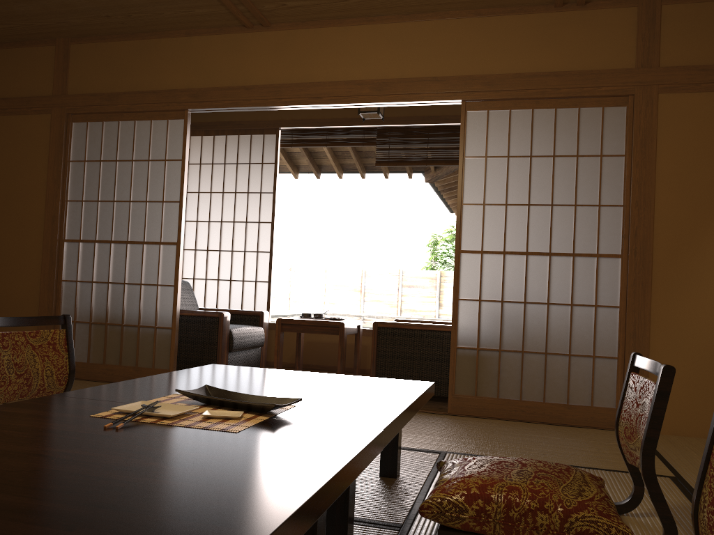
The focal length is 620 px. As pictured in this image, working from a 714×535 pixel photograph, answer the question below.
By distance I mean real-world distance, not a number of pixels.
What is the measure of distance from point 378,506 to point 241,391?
0.59m

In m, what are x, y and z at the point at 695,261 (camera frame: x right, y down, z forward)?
(1.90, -0.10, 3.46)

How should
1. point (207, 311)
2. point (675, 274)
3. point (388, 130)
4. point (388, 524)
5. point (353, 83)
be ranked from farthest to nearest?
point (388, 130)
point (207, 311)
point (353, 83)
point (675, 274)
point (388, 524)

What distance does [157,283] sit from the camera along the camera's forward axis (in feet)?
14.2

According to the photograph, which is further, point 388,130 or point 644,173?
point 388,130

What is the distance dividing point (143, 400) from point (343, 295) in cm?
1026

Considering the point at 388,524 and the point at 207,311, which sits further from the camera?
the point at 207,311

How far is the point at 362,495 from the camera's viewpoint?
2.14 metres

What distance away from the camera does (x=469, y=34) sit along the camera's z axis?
3.83 metres

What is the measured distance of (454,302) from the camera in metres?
3.81

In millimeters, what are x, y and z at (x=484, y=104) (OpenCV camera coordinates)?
(790, -1082, 3819)

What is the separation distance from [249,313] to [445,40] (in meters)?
2.74

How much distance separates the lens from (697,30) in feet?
11.5

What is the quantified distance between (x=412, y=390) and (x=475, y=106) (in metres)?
2.24

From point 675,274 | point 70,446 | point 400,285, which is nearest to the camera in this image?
point 70,446

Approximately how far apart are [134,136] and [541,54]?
282 centimetres

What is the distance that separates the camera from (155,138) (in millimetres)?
8052

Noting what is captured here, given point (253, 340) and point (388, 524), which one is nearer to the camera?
point (388, 524)

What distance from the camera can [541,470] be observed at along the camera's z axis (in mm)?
1969

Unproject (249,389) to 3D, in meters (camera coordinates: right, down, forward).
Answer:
(-0.36, 0.37, 2.08)

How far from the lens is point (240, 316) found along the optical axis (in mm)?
5337

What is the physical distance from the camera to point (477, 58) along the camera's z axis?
3815mm

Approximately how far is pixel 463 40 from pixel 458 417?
7.59 feet
